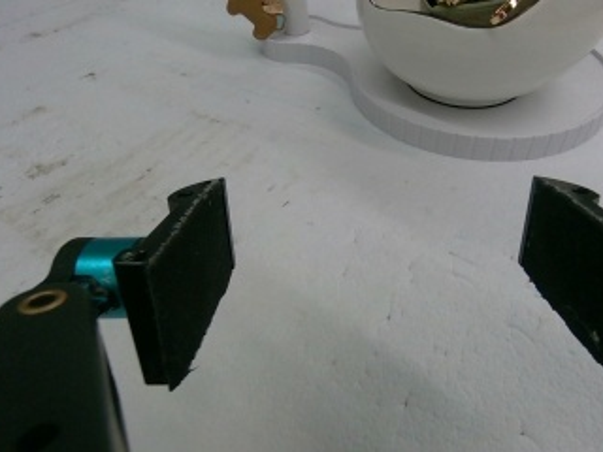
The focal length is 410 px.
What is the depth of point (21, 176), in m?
0.228
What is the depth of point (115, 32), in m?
0.368
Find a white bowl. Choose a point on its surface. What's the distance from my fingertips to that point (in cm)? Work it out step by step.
Where the fingertips would meet: pixel (376, 249), depth ≈ 11.2 cm
White bowl: pixel (468, 66), depth ≈ 19.3 cm
Ahead = object depth − fingertip depth = 19.3 − 11.2 = 8.1 cm
Right of the fingertips ≈ 5.0 cm
Down from the fingertips ≈ -8.2 cm
Total distance = √(ahead² + right² + down²) = √(8.1² + 5.0² + (-8.2)²) = 12.6 cm
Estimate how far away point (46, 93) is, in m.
0.295
